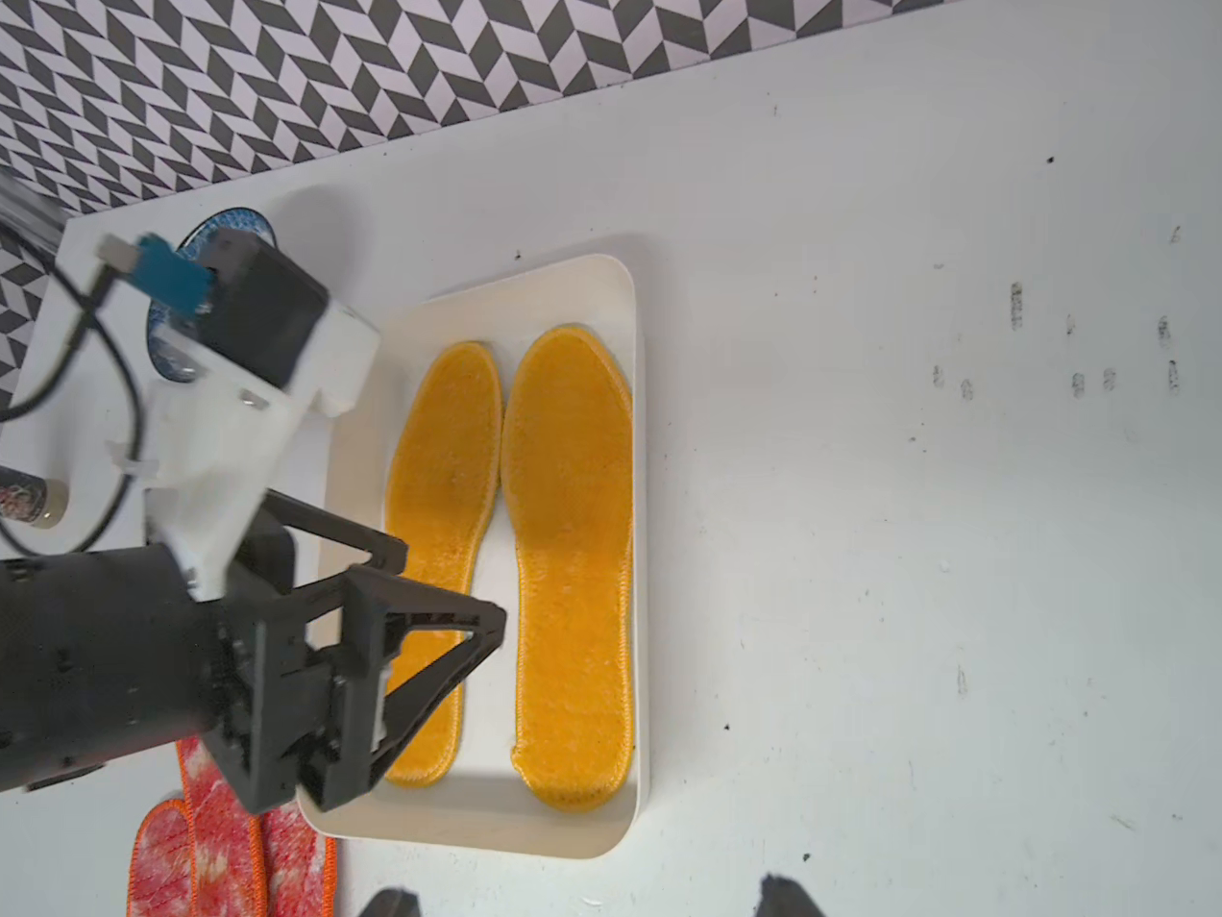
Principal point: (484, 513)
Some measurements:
Could you estimate the x, y, z coordinates of the yellow insole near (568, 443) relative to the camera? I'd like them in cm, and the axes are x forward, y right, z up. [33.9, 1.7, 4.6]
